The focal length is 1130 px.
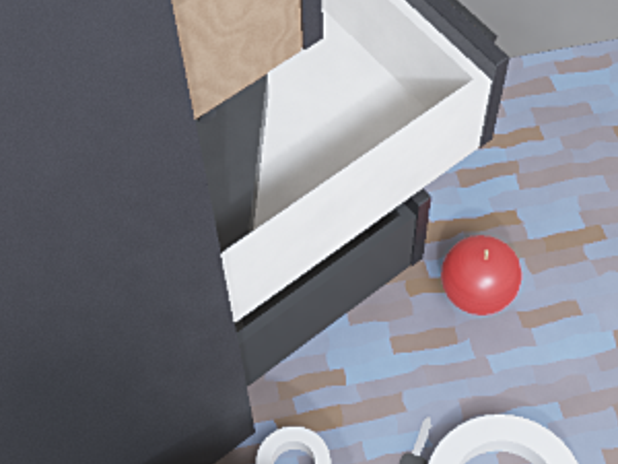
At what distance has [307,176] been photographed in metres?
0.80

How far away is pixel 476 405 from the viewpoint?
858mm

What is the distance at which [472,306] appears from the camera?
860 mm

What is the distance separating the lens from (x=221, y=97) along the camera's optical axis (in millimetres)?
545

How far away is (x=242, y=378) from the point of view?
29.63 inches

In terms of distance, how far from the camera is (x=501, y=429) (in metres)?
0.82

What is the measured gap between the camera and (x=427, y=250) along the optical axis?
3.031 ft

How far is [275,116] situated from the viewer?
0.82 m

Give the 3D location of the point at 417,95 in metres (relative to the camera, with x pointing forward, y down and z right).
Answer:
(0.826, -0.100, 0.080)
